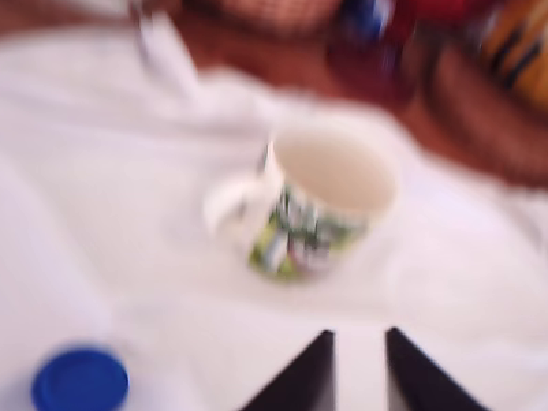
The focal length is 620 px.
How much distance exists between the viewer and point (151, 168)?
397 mm

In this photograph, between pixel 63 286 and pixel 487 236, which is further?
pixel 487 236

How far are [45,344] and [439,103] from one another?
15.24 inches

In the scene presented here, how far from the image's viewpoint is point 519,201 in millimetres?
512

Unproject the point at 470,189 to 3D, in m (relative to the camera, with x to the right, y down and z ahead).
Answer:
(0.162, -0.014, 0.497)

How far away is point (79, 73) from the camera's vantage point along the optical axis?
41.5 centimetres

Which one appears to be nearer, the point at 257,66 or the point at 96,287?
the point at 96,287

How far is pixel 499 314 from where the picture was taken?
445mm

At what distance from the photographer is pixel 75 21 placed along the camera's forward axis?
0.438m

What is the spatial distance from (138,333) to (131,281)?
30 millimetres

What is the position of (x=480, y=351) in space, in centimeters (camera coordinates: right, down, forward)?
(14.4, 10.3, 42.3)

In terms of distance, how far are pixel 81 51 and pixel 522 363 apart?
0.373 m

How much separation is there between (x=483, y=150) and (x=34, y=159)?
366 mm

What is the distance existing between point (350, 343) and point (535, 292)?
0.564 ft

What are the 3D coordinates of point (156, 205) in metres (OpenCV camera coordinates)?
(-0.071, 0.000, 0.386)

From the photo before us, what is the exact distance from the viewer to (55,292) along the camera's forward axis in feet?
1.122

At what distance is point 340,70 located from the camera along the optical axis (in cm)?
52.1

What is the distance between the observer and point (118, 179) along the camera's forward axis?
1.263 ft

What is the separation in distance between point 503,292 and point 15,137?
348mm

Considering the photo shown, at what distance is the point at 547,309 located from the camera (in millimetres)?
460
